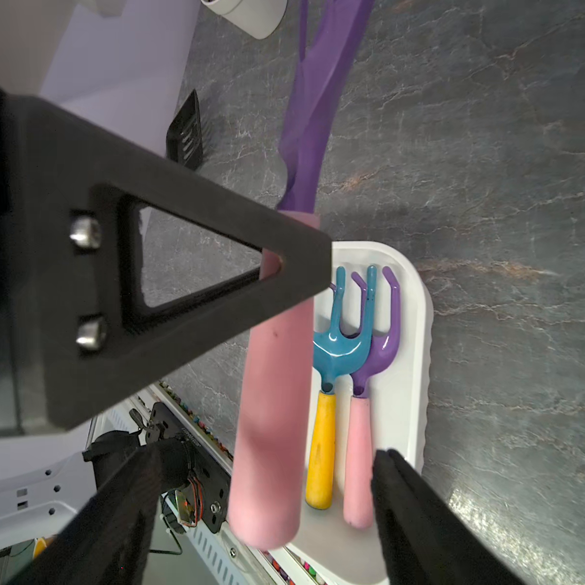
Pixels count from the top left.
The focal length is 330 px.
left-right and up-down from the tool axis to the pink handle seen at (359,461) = right 3.3 in, down 6.7 in
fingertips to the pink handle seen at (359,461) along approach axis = 5.1 in
